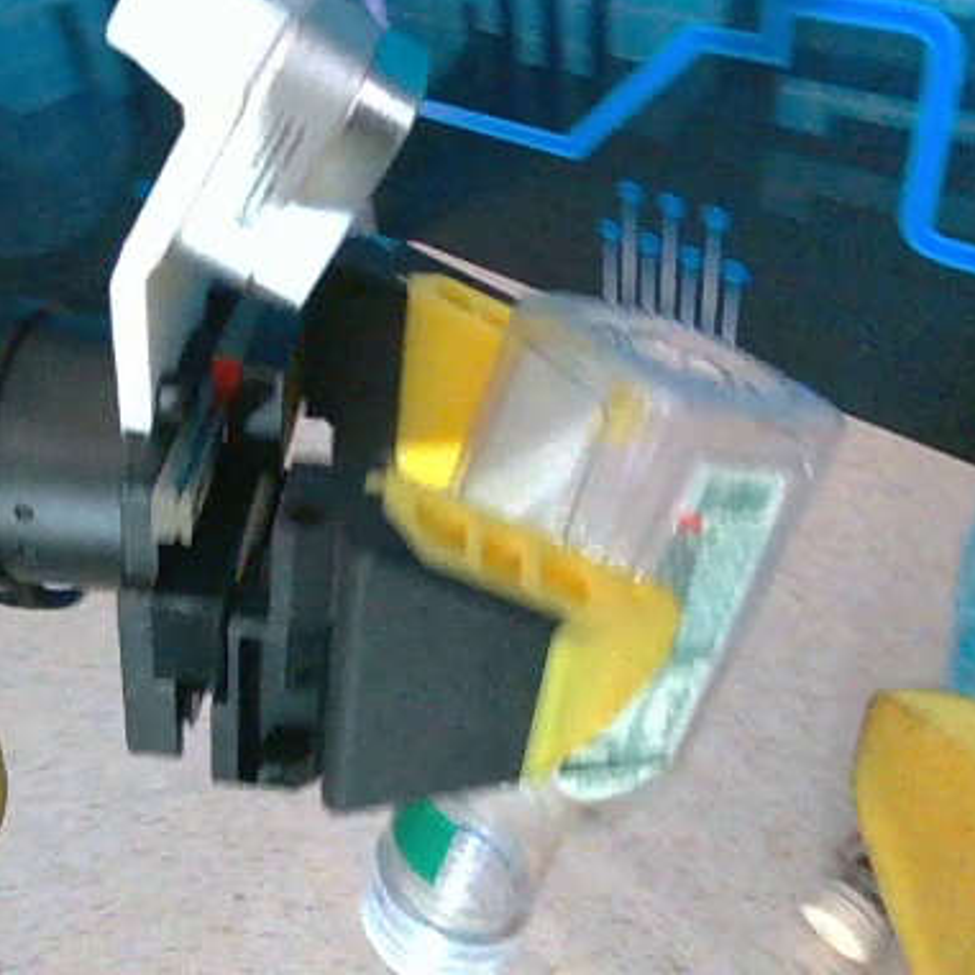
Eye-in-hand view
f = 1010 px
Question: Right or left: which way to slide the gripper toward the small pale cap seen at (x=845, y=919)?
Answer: Right.

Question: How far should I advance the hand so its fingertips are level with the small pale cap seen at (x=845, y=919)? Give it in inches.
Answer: About 8.6 in.

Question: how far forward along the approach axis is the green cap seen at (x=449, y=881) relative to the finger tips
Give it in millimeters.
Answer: About 73 mm.

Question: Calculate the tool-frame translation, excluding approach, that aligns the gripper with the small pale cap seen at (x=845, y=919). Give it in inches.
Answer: Right 7.5 in, then down 13.3 in.

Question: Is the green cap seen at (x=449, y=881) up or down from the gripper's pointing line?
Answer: Down.

